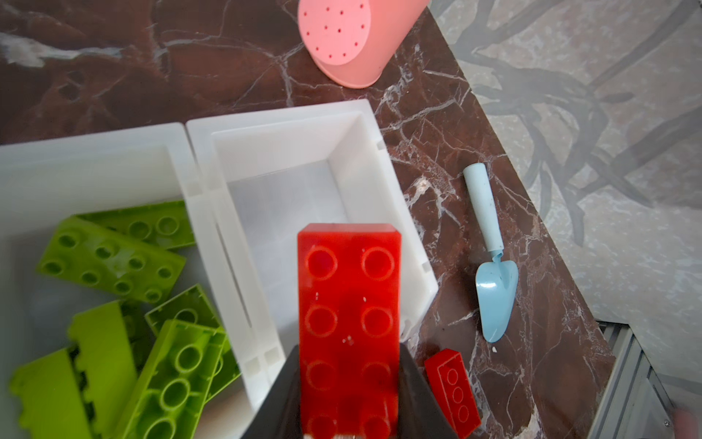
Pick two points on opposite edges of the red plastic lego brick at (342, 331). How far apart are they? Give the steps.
Actual span ≈ 2.9 cm
Opposite edges: (299, 331), (399, 331)
Apparent span = 399 - 299 = 100 px
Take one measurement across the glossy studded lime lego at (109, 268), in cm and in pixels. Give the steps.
Actual span ≈ 3.3 cm
Opposite edges: (102, 289), (122, 235)
Apparent span = sqrt((122 - 102)^2 + (289 - 235)^2) = 58 px
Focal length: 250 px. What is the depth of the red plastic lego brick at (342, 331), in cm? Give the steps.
Distance from the camera = focal length * actual span / apparent span = 250 * 2.9 / 100 = 7.2 cm
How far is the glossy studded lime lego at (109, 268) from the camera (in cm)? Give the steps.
Distance from the camera = focal length * actual span / apparent span = 250 * 3.3 / 58 = 14.2 cm
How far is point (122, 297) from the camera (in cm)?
16.3
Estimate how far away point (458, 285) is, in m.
0.28
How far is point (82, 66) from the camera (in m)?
0.18
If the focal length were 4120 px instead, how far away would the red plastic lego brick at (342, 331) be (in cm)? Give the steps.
Distance from the camera = focal length * actual span / apparent span = 4120 * 2.9 / 100 = 119.5 cm
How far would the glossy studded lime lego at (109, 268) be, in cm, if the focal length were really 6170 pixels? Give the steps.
Distance from the camera = focal length * actual span / apparent span = 6170 * 3.3 / 58 = 351.1 cm
